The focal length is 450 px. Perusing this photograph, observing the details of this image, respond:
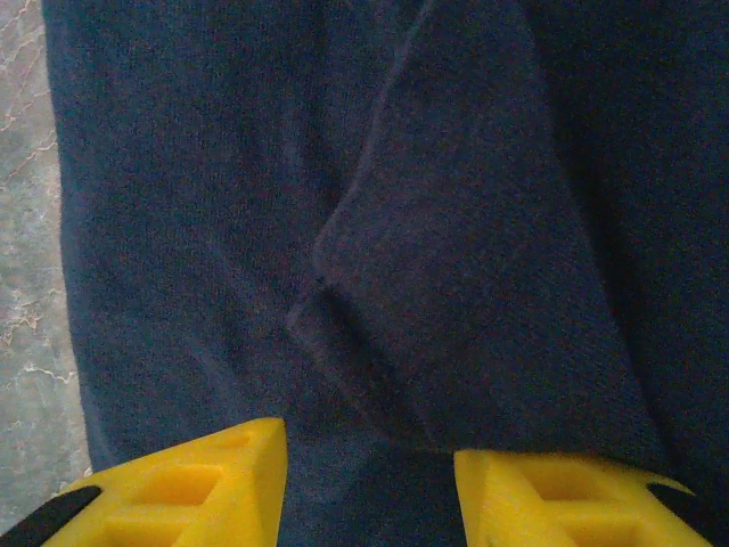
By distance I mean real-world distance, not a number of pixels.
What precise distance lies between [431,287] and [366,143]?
0.118ft

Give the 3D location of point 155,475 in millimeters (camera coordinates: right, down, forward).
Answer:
(-33, 32, 69)

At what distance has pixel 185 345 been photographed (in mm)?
124

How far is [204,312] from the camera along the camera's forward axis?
0.12 meters

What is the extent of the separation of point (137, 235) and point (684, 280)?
125mm

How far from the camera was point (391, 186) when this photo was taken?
0.268 feet

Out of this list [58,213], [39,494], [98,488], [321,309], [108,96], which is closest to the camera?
[98,488]

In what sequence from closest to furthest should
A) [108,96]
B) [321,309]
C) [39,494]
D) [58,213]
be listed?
[321,309]
[108,96]
[58,213]
[39,494]

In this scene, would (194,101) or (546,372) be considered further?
(194,101)

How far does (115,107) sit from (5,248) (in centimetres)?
10.0

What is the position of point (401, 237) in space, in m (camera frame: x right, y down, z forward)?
(0.006, -0.006, 0.078)

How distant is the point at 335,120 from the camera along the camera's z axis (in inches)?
3.86

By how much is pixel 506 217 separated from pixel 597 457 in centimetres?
4.1

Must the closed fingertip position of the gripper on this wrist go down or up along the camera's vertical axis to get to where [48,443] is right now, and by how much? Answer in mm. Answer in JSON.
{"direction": "down", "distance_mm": 36}

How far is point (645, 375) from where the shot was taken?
2.76 inches

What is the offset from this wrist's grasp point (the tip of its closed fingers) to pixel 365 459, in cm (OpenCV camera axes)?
(-0.1, 0.8, 0.8)

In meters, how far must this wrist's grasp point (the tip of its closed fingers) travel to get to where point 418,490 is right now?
0.02

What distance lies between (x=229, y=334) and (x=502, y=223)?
7.6 cm

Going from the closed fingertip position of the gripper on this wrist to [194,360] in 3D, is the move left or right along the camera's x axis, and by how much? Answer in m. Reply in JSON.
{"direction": "left", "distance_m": 0.049}

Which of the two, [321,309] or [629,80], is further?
[321,309]

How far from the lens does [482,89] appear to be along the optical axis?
72 mm

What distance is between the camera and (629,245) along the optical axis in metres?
0.07

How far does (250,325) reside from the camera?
11.3 centimetres

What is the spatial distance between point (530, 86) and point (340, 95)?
0.04 metres

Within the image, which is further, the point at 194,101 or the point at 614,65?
the point at 194,101

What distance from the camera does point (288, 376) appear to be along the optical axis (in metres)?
0.11

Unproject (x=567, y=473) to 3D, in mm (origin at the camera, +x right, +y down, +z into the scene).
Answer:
(32, 32, 70)
